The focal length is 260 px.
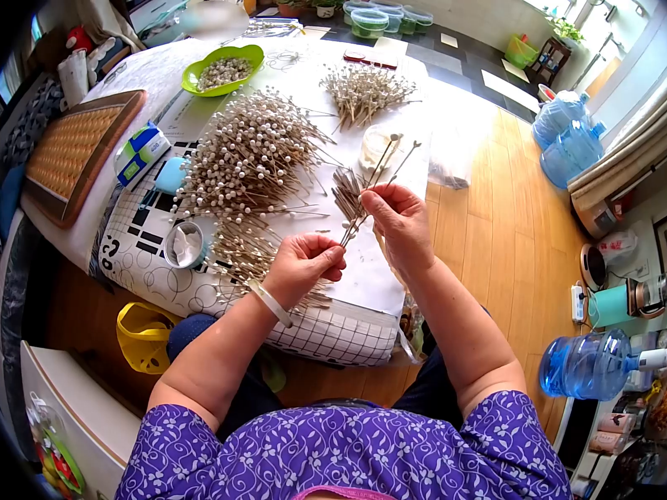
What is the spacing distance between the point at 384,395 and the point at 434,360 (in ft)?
1.405

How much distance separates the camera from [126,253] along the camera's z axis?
1.345 feet

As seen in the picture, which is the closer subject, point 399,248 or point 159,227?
point 399,248

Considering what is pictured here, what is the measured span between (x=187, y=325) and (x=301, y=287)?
20.1cm

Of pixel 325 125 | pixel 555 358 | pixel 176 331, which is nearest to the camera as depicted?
pixel 176 331

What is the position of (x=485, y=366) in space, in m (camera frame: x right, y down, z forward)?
(0.191, 0.151, 0.259)

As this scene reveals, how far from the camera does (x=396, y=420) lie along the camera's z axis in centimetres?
23.0

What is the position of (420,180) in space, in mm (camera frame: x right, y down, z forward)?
(178, -145, 493)

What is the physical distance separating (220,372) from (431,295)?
0.894 ft

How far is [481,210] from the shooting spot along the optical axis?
3.022 feet

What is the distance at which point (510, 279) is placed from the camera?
0.827m

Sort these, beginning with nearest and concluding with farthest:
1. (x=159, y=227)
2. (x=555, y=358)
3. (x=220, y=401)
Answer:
(x=220, y=401) → (x=159, y=227) → (x=555, y=358)

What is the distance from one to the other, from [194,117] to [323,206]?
1.440ft

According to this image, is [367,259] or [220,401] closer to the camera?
[220,401]

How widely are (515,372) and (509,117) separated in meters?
1.602

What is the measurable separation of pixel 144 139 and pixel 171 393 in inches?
20.16

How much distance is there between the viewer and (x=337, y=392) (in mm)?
716

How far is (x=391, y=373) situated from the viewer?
71.9cm

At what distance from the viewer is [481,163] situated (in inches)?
39.19

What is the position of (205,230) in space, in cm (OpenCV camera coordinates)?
(-23.3, -3.3, 42.1)

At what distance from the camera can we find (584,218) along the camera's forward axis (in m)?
0.849

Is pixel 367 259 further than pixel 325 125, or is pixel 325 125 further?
pixel 325 125

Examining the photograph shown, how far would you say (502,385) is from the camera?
23.5 centimetres
